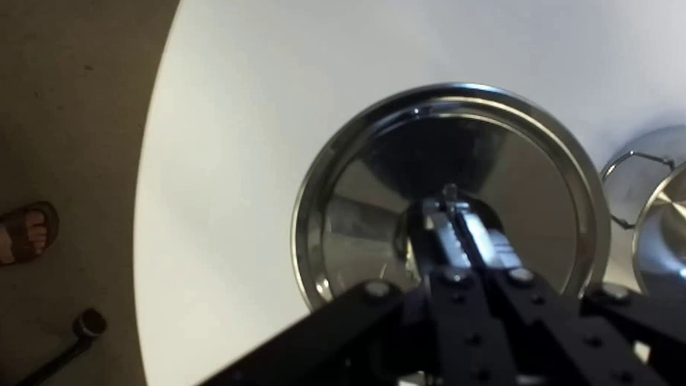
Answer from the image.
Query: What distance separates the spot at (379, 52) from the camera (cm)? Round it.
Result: Estimated at 30 cm.
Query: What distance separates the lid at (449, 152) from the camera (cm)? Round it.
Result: Estimated at 18 cm.
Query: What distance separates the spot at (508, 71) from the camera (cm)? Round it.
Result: Estimated at 30 cm.
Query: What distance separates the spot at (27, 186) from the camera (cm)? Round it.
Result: Estimated at 122 cm.
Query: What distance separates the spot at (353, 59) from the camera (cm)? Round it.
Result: Estimated at 31 cm.
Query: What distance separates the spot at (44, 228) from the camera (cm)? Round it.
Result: Estimated at 119 cm.
